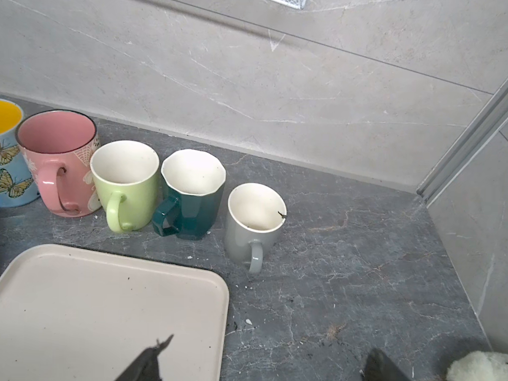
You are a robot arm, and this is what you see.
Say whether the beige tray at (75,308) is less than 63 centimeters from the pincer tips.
yes
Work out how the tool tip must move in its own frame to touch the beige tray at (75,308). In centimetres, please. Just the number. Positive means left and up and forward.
(23.2, -17.4, 18.6)
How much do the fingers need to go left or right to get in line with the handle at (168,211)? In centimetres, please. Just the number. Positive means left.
12.4
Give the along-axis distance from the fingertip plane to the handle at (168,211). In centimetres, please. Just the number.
24.2
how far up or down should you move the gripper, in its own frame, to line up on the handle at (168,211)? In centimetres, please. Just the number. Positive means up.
-8.1
